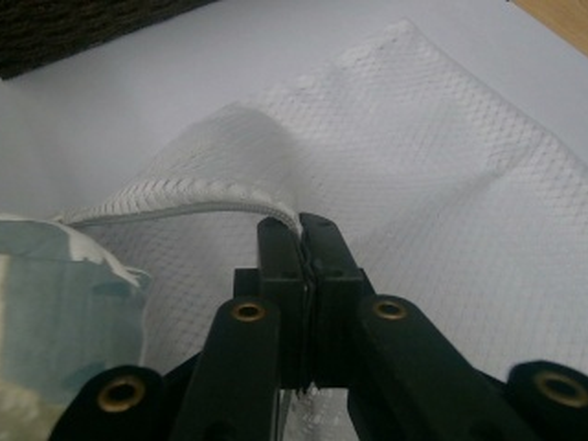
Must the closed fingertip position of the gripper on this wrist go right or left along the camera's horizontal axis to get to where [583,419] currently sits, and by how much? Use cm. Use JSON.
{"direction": "right", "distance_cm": 3.7}

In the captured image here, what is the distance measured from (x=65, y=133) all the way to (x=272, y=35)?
17.3cm

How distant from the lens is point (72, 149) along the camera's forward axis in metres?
0.26

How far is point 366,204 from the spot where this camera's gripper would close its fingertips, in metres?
0.14

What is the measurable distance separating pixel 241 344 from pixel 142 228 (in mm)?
185

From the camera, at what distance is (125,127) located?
10.51 inches

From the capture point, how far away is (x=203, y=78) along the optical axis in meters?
0.29

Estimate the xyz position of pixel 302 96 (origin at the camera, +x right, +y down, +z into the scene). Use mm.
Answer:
(5, -88, 284)

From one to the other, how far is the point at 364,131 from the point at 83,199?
0.19 meters

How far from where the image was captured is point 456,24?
32.8 centimetres

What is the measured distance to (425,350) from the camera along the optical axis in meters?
0.06

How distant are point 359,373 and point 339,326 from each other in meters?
0.01

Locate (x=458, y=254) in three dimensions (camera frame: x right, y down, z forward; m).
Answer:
(0.092, 0.019, 0.235)

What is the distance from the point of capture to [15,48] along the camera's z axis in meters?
0.26

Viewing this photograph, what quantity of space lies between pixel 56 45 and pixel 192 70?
0.332 feet

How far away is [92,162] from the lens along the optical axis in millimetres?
253

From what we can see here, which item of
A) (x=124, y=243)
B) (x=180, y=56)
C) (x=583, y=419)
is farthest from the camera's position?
(x=180, y=56)

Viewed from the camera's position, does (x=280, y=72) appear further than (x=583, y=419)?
Yes

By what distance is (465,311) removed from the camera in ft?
0.72

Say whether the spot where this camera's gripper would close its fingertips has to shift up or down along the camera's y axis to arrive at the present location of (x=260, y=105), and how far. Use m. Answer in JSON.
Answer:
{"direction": "up", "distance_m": 0.087}

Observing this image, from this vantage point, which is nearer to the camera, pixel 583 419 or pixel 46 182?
pixel 583 419

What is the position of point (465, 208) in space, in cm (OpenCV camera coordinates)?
(10.2, -0.7, 24.9)

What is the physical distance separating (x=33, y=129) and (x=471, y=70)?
31.7cm

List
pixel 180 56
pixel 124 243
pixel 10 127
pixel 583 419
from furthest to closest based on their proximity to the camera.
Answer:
pixel 180 56
pixel 10 127
pixel 124 243
pixel 583 419

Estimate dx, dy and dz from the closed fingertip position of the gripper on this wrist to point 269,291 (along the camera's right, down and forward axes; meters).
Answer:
(-0.004, 0.008, -0.034)

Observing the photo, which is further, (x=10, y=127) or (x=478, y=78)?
(x=478, y=78)

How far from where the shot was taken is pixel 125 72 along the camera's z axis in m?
0.29
